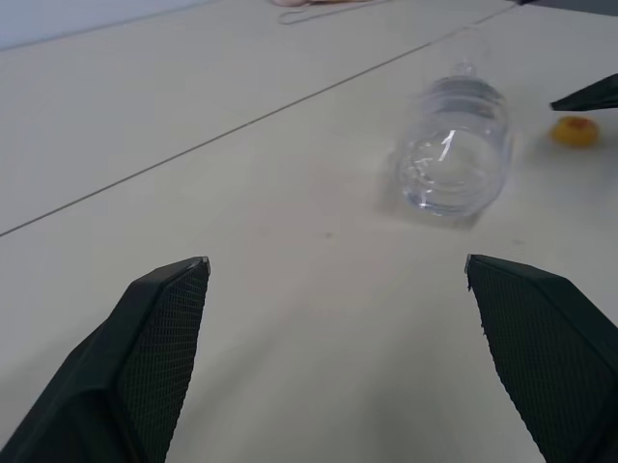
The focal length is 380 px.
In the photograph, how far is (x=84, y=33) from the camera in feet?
1.744

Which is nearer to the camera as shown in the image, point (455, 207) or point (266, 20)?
point (455, 207)

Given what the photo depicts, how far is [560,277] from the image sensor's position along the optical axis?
76mm

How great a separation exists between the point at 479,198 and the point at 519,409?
0.592 feet

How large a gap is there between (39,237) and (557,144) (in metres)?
0.369

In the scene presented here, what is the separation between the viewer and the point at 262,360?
0.529ft

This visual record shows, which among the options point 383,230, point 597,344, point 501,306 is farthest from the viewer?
point 383,230

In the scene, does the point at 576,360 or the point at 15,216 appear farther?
the point at 15,216

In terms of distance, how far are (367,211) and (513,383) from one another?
16.6 cm

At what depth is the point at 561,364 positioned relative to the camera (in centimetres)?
6.7

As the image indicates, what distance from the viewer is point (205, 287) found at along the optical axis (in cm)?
10.1

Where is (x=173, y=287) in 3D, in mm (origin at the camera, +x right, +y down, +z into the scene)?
(-27, 11, 77)

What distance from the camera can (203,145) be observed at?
0.308m

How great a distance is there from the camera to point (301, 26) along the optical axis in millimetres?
532

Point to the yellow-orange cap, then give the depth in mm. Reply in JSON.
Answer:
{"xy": [573, 130], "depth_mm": 282}

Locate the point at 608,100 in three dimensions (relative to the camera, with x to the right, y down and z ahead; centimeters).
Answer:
(19.8, -8.9, 24.6)

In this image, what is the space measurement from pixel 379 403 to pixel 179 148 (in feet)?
0.807

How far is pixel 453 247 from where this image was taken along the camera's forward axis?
0.706ft
